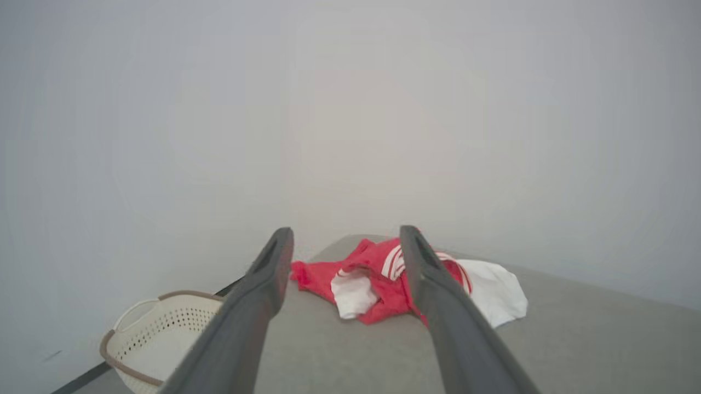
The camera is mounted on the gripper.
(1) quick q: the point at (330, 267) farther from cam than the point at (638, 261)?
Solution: no
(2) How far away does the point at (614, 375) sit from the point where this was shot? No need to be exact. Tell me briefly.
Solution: Depth: 10 inches.
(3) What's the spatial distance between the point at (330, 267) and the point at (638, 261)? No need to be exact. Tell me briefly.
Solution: Estimated: 27 inches.
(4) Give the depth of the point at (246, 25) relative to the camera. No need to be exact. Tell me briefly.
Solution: Around 29 inches.
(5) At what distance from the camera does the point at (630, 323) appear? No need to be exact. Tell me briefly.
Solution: It's roughly 13 inches from the lens.
